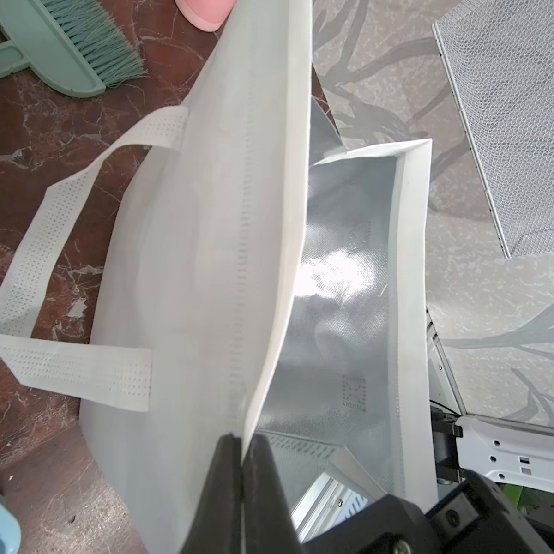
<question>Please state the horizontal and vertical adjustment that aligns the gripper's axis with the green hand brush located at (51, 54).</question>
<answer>Left 20.2 centimetres / up 13.6 centimetres</answer>
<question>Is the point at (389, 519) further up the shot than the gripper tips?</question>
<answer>No</answer>
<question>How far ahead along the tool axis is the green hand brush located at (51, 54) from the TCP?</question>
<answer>32.7 centimetres</answer>
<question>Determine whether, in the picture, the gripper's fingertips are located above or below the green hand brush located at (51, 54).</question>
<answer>Below</answer>
